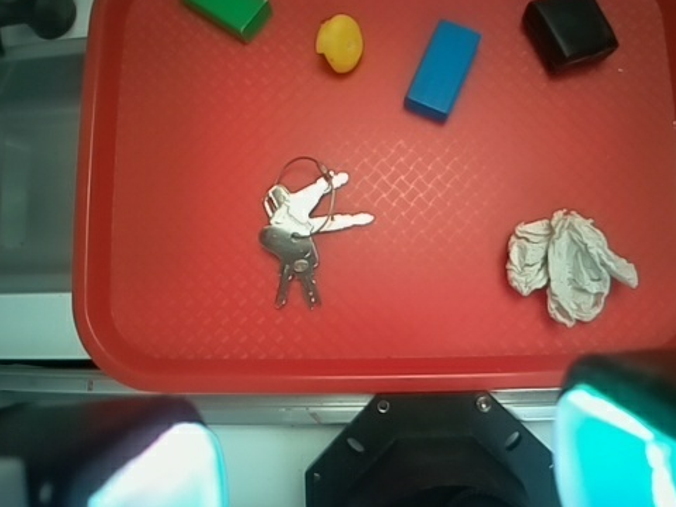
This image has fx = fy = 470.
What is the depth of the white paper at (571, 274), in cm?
29.1
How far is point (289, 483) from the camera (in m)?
0.29
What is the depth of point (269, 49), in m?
0.31
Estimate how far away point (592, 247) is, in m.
0.27
